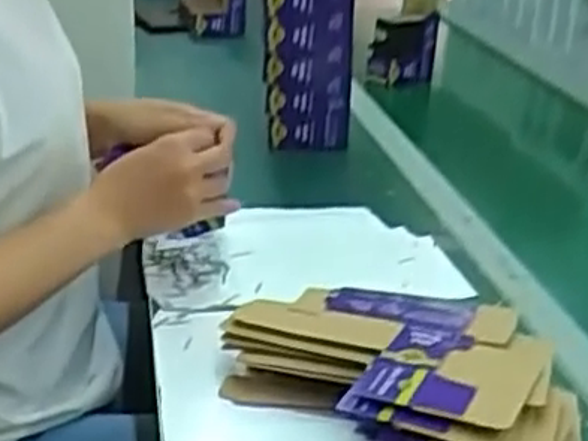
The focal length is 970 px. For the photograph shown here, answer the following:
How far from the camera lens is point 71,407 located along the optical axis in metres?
0.81

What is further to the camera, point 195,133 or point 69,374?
point 69,374

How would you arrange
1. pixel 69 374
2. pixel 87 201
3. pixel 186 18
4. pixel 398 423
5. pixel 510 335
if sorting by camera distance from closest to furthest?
pixel 398 423
pixel 510 335
pixel 87 201
pixel 69 374
pixel 186 18

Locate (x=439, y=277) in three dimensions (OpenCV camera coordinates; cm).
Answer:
(13.0, 5.2, 90.1)

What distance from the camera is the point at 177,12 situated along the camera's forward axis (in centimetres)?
195.9

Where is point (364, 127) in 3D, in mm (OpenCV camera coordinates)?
(86, -114, 1245)

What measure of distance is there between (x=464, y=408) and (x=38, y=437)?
370 millimetres

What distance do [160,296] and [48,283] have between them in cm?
11.7

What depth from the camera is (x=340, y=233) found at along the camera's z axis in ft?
3.08

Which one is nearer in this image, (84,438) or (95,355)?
(84,438)

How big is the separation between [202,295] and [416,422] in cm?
29.8

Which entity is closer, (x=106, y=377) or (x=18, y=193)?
(x=18, y=193)

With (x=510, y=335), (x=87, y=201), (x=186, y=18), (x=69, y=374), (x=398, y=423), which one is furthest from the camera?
(x=186, y=18)

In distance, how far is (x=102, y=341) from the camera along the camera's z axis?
91.6 centimetres

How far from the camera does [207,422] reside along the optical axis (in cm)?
66.6

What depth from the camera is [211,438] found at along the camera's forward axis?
65.8 cm

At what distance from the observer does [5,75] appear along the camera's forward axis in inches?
27.49

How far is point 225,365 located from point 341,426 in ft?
0.33

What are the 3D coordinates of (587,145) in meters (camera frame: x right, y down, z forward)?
(0.435, -0.109, 1.529)

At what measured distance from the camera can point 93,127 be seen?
0.90 meters

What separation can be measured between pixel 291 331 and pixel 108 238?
0.555ft

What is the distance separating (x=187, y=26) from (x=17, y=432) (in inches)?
47.90

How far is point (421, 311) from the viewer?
0.71m
